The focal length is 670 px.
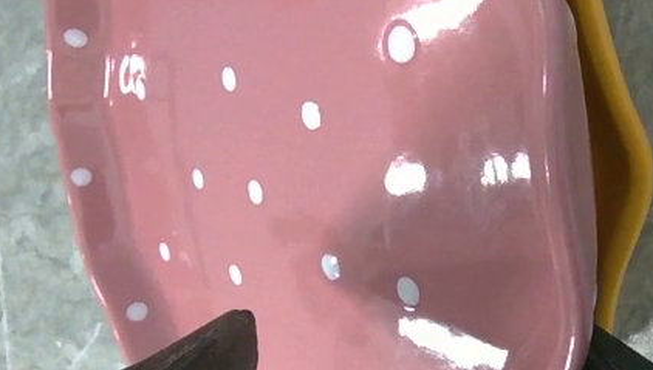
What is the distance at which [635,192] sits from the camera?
0.393 ft

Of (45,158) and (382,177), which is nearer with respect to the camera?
(382,177)

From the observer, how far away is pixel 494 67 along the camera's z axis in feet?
0.380

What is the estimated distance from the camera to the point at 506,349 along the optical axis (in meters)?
0.128

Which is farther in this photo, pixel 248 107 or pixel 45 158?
pixel 45 158

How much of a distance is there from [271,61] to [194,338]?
2.86 inches

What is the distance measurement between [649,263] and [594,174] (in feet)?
0.141

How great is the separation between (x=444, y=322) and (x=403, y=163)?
35 millimetres

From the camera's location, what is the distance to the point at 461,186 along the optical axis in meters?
0.129

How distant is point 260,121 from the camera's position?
0.177 meters

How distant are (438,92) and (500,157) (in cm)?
1.9

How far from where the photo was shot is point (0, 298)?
1.233 feet

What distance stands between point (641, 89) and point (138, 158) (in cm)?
15.2

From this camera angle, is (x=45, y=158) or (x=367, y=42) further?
(x=45, y=158)

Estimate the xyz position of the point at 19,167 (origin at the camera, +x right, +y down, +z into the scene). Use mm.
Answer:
(-137, -7, 328)

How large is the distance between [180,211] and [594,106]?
0.442 feet

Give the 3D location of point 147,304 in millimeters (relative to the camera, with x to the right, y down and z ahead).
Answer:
(-58, 40, 229)

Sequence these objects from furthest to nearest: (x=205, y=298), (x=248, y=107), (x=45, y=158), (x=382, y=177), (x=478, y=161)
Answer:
(x=45, y=158) > (x=205, y=298) > (x=248, y=107) > (x=382, y=177) > (x=478, y=161)

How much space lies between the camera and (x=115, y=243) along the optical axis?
23.1 cm

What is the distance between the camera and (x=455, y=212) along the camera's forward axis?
0.131m

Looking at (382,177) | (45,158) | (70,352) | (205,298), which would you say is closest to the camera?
(382,177)

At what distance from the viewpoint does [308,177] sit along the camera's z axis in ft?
0.544

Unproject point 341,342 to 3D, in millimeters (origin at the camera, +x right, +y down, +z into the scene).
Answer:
(4, 40, 167)
